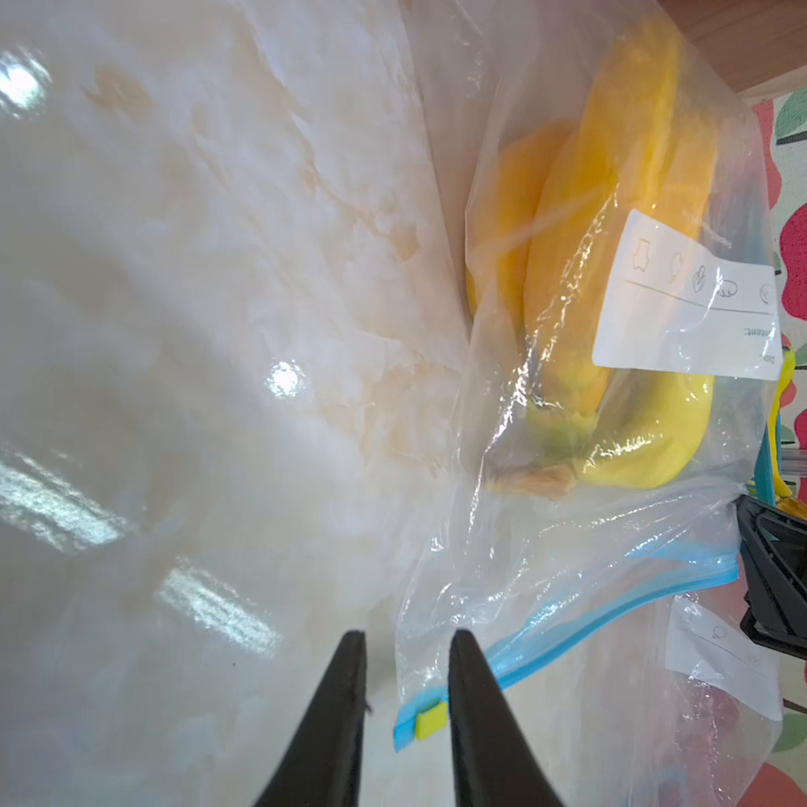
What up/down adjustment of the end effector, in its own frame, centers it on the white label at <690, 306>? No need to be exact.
4cm up
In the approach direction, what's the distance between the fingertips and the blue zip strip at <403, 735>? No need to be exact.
4cm
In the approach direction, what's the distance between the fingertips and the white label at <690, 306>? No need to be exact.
12cm
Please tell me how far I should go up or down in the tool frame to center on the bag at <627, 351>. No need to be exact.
2cm up
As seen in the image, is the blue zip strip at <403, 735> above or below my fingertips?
below
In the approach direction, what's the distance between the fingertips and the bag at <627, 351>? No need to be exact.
10cm
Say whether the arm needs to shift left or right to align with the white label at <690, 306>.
right
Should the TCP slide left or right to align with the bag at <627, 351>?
right
